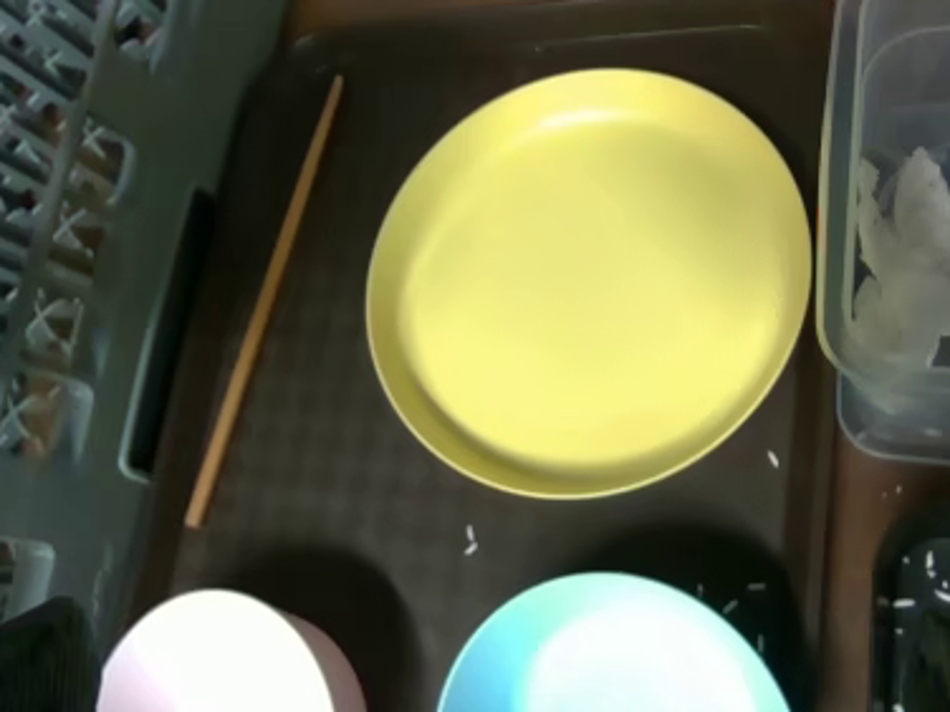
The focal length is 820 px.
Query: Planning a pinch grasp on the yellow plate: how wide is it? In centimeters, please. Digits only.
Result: 18.8
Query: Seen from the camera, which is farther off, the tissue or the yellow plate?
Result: yellow plate
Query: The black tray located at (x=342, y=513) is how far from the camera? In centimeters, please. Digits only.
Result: 36.5
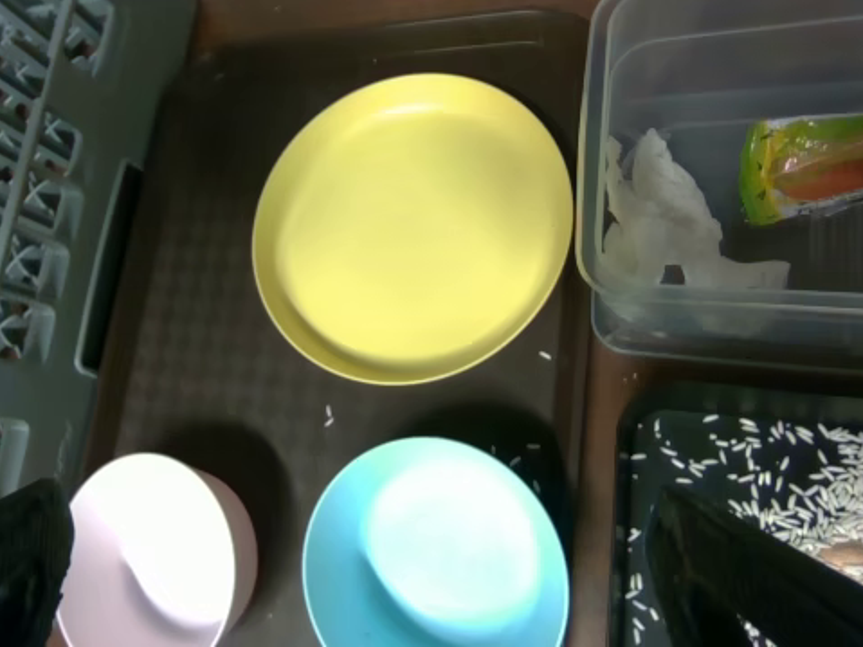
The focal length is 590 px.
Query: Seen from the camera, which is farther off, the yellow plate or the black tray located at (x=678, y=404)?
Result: yellow plate
